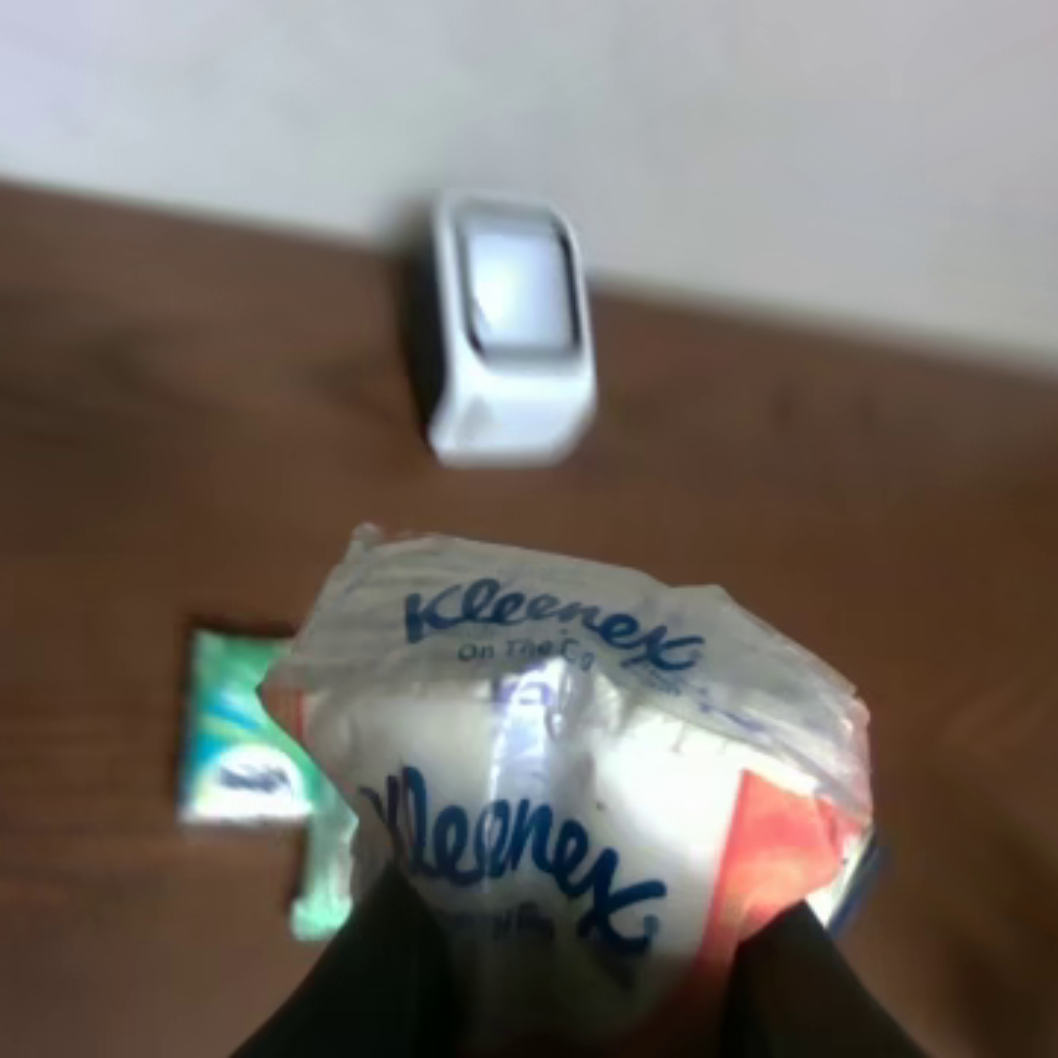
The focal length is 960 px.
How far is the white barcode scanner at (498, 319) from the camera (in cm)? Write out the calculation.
True size ≈ 15.1 cm
Endpoints: (486, 194), (513, 466)
Size in the image = √((513 - 486)² + (466 - 194)²) = 273 px
Distance = focal length · true size / size in the image = 960 · 15.1 / 273 = 53.1 cm
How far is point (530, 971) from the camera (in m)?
0.069
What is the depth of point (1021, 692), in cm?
70.5
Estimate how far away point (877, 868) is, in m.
0.565
